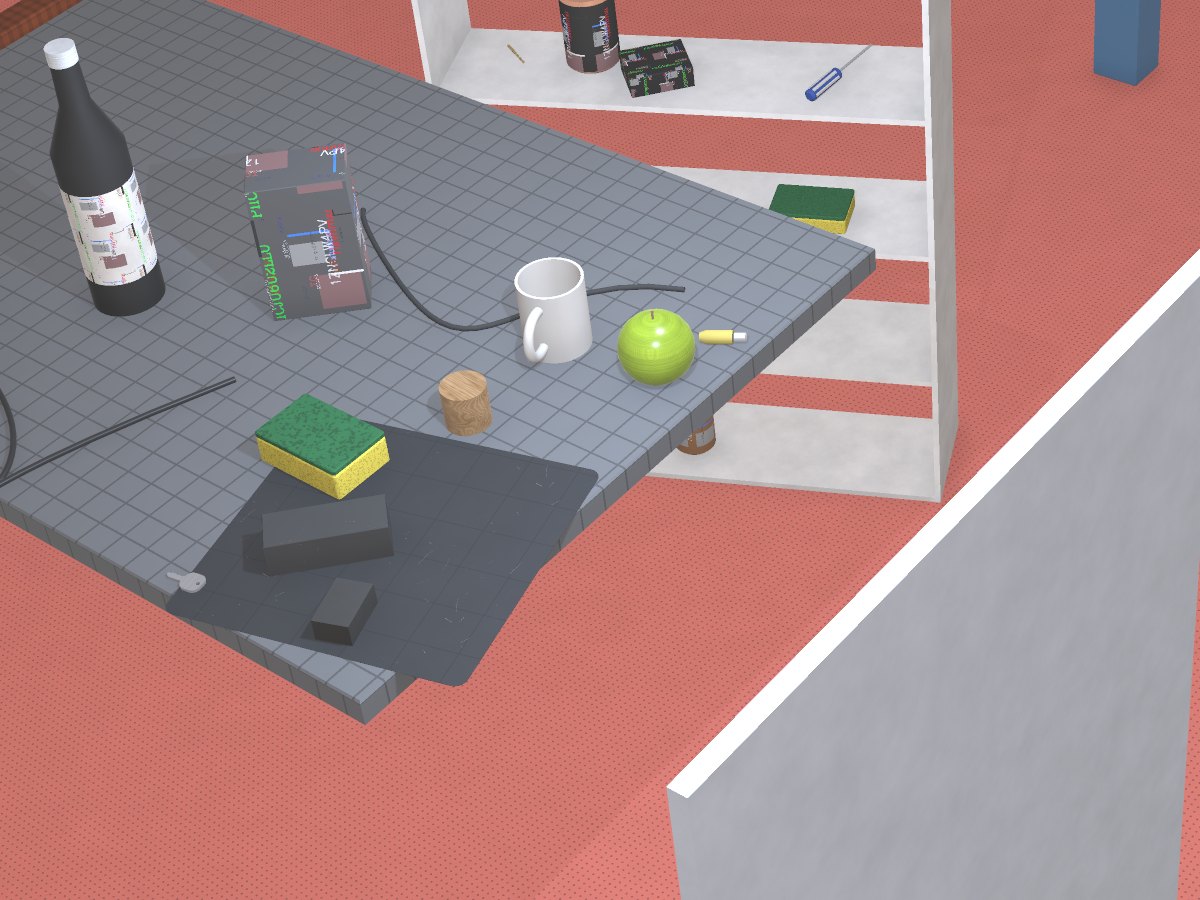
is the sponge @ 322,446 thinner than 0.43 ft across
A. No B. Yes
B. Yes
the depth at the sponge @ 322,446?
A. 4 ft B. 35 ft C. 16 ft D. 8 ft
D. 8 ft
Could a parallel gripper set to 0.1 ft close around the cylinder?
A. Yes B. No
B. No
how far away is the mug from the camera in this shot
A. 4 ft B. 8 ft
B. 8 ft
